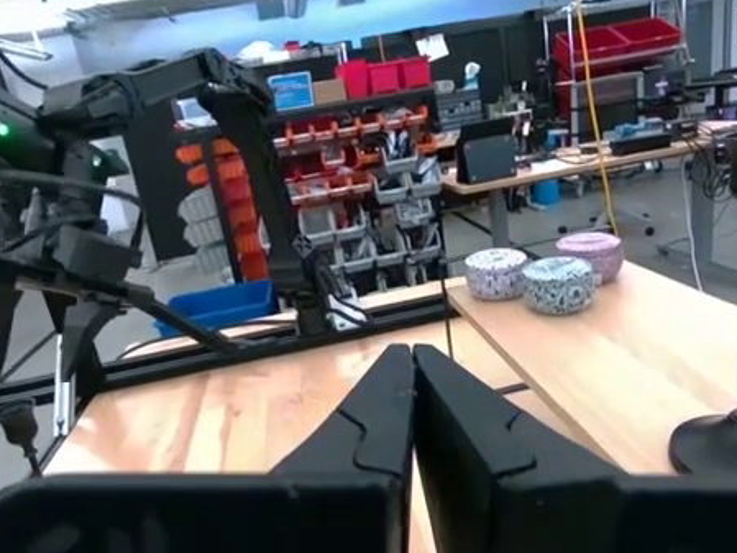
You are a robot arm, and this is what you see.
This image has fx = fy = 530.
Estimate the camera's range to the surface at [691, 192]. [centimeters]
around 287.7cm

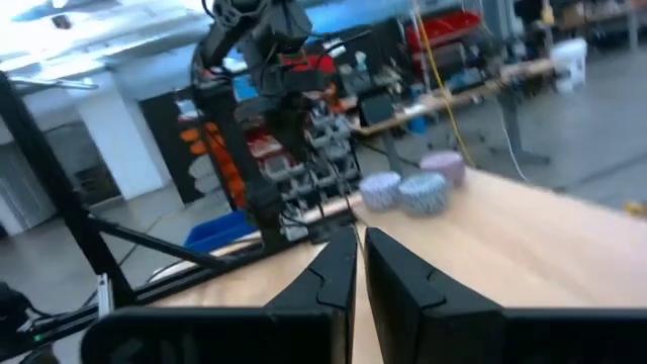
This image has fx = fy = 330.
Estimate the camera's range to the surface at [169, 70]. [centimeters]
around 481.0cm

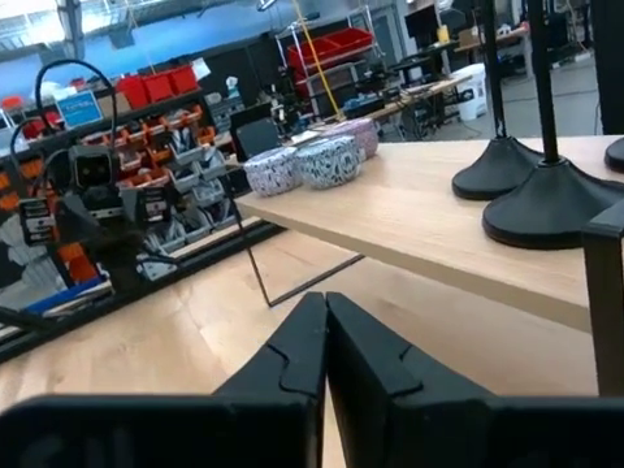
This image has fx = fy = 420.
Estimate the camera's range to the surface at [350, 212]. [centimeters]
around 33.0cm

